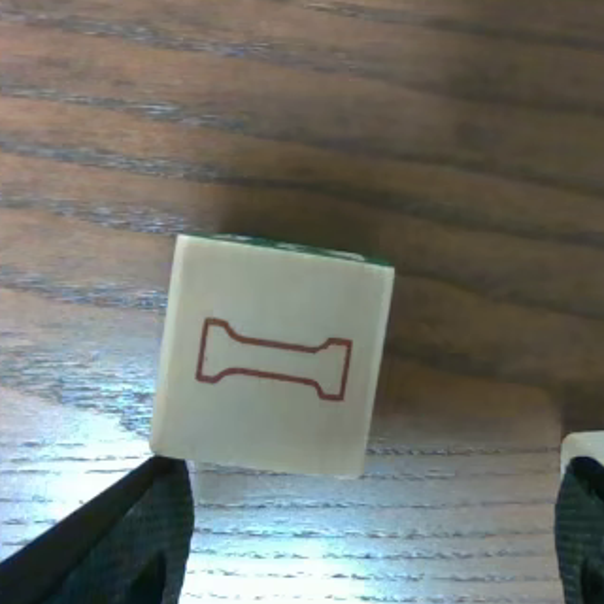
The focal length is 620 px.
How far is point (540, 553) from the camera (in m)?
0.118
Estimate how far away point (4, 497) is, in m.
0.110
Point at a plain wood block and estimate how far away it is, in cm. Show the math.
Position in the image: (278, 306)
Endpoints: (254, 467), (287, 244)
Size in pixels = √((287 - 254)² + (467 - 244)²) = 225 px
True size ≈ 3.0 cm
Depth = focal length × true size / size in pixels = 620 × 3.0 / 225 = 8.3 cm
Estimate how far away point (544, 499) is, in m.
0.117
